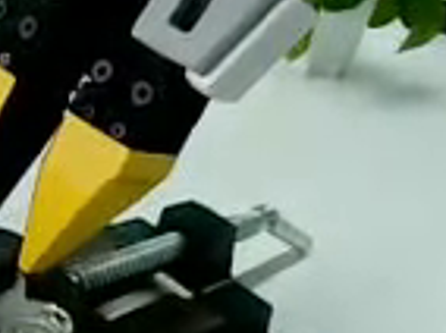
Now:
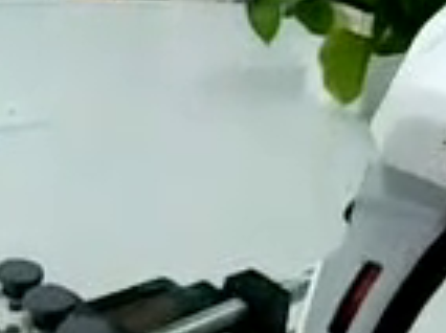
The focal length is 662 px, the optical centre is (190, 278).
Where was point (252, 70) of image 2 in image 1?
hidden
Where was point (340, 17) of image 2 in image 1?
out of view
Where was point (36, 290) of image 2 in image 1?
out of view
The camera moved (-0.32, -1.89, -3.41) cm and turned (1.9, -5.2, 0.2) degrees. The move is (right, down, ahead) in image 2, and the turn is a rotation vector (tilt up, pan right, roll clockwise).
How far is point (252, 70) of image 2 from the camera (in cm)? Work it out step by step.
In image 1: hidden, so can't triangulate
Depth ≈ 92.3 cm
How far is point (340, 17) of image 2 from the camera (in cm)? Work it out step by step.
In image 1: out of view, so can't triangulate
Depth ≈ 75.1 cm
